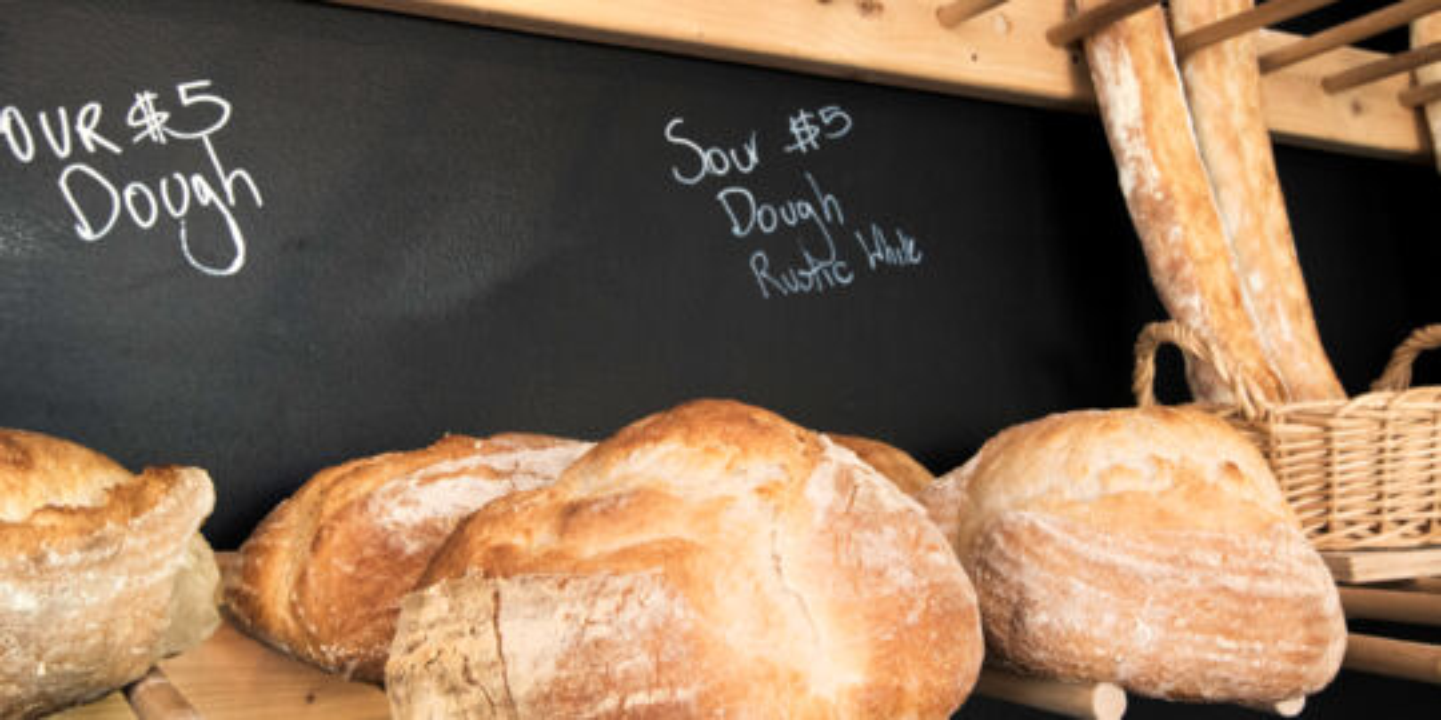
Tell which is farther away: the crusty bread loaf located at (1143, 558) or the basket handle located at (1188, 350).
The basket handle.
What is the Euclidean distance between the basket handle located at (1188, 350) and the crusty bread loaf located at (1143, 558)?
0.268 meters.
